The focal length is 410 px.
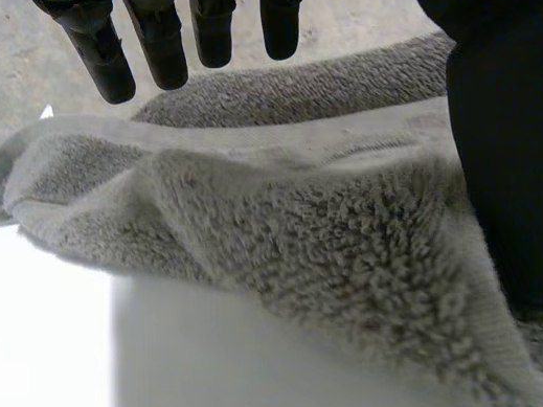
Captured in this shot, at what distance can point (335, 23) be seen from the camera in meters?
0.630

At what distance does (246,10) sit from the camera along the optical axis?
1.900 feet

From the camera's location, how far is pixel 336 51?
64.3 cm

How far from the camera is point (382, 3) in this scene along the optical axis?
2.134ft

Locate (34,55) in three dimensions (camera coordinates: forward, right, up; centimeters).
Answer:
(50.5, -28.1, 17.5)

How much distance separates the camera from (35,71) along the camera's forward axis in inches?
20.02

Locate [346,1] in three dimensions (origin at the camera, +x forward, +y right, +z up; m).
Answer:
(0.629, 0.116, 0.311)

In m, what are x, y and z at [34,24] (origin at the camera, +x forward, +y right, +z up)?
(0.498, -0.277, 0.209)

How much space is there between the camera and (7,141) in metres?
0.323

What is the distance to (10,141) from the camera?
1.055 ft

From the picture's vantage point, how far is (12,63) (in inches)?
19.64

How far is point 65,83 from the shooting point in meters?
0.523
